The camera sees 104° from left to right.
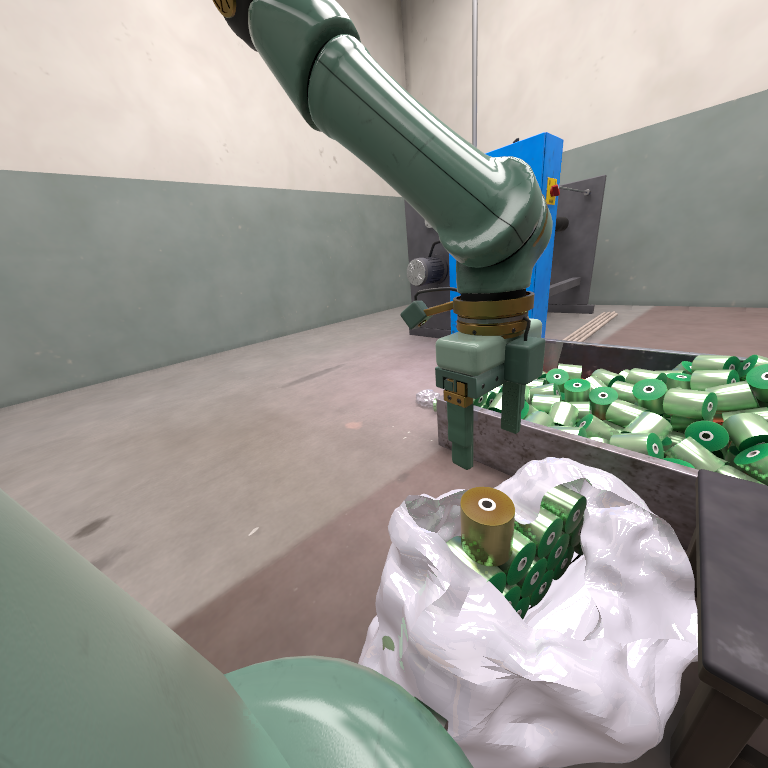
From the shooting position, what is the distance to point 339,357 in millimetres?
1787

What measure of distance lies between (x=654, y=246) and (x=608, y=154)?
702mm

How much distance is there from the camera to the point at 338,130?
0.263m

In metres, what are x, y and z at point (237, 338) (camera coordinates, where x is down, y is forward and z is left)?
(-0.352, 2.321, 1.133)

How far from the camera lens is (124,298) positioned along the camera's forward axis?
183.1 centimetres

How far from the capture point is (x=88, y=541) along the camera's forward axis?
0.660m

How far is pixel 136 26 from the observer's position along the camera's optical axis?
1.641 meters

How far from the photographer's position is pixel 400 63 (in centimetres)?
280.8

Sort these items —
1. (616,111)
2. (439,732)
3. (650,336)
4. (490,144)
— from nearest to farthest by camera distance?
(439,732), (650,336), (616,111), (490,144)

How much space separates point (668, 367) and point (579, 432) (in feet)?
2.001

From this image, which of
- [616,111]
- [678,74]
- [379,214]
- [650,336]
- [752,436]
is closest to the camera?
[752,436]

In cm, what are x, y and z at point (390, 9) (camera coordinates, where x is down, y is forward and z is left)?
(-328.2, 263.0, -5.7)

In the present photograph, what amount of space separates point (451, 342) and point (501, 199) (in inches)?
4.33

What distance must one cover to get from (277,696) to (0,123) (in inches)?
100.76

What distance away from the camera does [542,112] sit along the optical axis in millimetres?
2227

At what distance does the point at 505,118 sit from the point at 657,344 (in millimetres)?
2205

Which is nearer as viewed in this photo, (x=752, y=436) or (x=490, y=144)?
(x=752, y=436)

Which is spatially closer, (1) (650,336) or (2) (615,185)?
(1) (650,336)

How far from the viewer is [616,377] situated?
86.1 centimetres

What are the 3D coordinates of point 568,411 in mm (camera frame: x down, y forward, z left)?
(65, 709, -436)

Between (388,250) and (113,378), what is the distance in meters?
2.564

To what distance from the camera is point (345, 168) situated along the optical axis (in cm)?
264.7

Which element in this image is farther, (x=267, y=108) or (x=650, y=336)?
(x=267, y=108)
